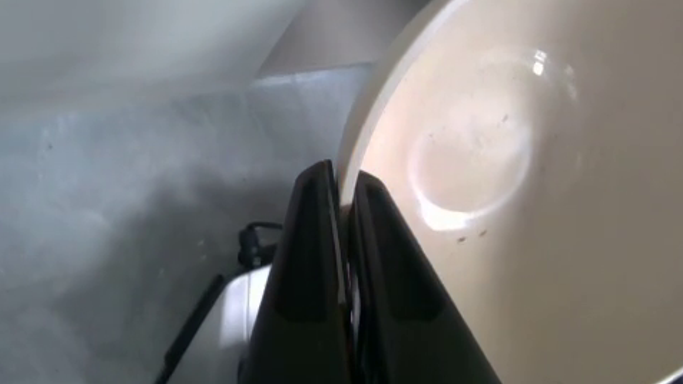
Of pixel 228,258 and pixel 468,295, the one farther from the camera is pixel 228,258.
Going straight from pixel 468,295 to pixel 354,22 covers 64.0 cm.
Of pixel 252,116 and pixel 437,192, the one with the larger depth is pixel 252,116.
